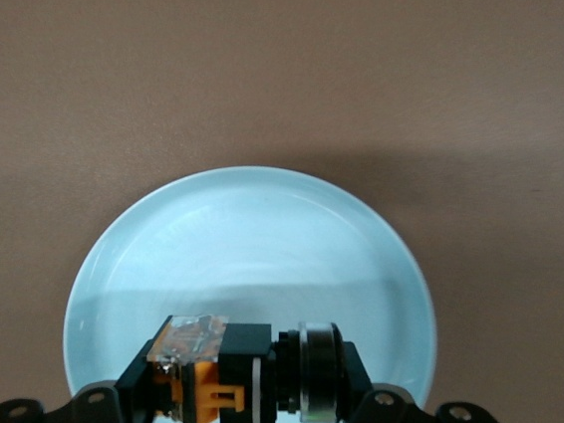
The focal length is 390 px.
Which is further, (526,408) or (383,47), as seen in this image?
(526,408)

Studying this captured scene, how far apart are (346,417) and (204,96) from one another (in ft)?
0.515

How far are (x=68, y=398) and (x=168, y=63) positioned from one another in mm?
190

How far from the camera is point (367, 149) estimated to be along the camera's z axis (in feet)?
0.667

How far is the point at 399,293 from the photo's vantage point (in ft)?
0.653

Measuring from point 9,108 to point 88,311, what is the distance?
109mm

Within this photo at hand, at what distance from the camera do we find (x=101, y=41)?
191 millimetres

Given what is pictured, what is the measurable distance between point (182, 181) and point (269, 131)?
0.051m

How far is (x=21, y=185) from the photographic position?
0.195 meters

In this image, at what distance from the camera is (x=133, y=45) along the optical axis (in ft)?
0.630

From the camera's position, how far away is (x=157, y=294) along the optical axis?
19.8cm

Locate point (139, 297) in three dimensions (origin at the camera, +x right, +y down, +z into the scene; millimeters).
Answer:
(-74, 44, 197)

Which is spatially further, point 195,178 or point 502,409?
point 502,409

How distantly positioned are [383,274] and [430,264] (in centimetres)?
3.2

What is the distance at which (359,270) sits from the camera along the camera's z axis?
20.0 centimetres

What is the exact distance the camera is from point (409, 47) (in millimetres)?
199

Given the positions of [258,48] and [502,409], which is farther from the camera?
[502,409]

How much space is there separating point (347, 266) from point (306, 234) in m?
0.027

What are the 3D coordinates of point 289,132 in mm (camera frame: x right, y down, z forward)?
(4, -40, 200)

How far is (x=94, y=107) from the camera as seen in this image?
19.4 cm

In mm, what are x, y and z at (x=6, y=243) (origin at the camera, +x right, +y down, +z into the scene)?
(-145, 17, 198)
